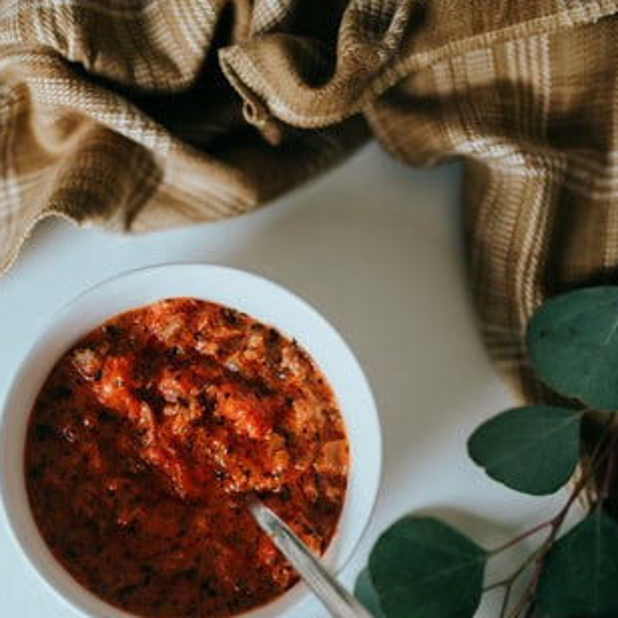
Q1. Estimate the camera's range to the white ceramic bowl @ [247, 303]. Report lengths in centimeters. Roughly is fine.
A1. Roughly 57 centimeters.

